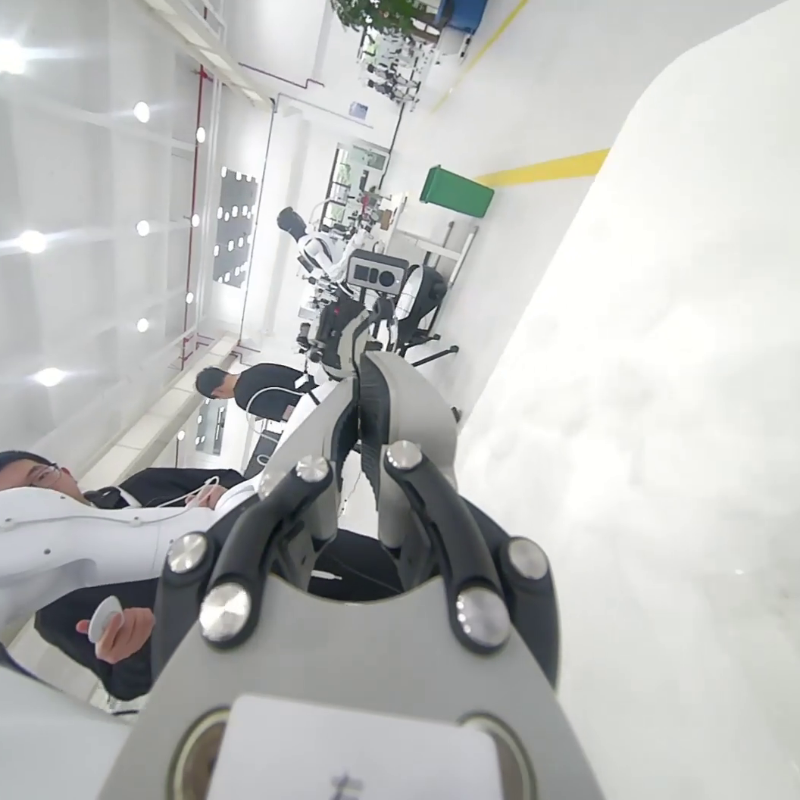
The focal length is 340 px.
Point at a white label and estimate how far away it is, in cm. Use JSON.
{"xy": [367, 747], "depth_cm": 4.4}
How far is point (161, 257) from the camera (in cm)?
591.6
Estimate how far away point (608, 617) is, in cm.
26.7
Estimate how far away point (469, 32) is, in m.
4.036
